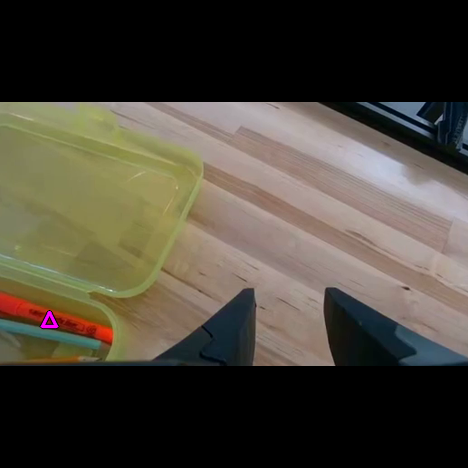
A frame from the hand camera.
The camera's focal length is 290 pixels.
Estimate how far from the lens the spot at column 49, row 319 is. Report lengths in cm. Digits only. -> 21.2
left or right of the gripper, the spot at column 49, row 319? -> left
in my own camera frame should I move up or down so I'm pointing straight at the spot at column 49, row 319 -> down
